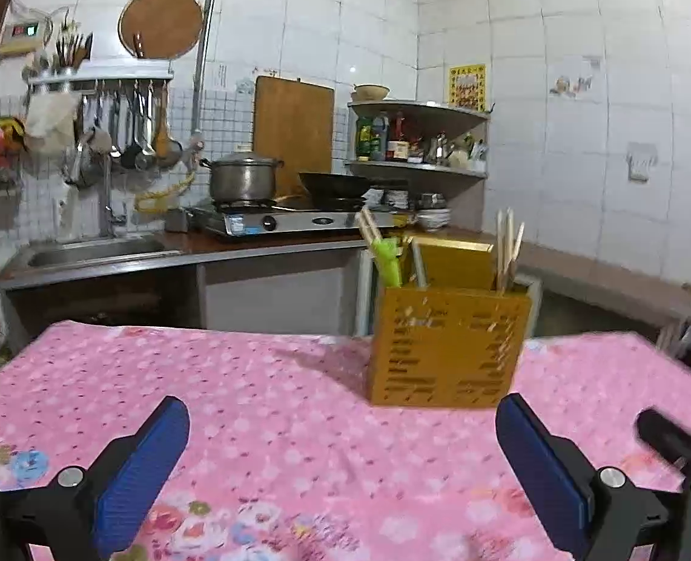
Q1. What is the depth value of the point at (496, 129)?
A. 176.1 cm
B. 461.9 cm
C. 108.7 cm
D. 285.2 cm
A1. A.

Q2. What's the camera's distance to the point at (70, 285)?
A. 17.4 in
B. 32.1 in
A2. B.

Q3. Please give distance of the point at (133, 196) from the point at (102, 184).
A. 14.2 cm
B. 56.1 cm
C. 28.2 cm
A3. A.

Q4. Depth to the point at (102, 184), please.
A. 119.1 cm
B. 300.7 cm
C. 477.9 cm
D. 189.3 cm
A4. A.

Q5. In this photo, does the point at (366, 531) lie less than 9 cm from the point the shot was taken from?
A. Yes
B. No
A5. B.

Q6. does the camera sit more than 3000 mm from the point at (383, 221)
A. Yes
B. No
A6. B.

